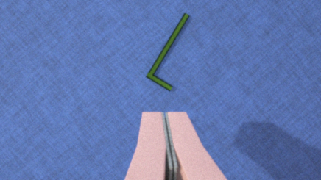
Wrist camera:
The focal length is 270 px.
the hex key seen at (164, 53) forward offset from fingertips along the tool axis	0.07 meters.
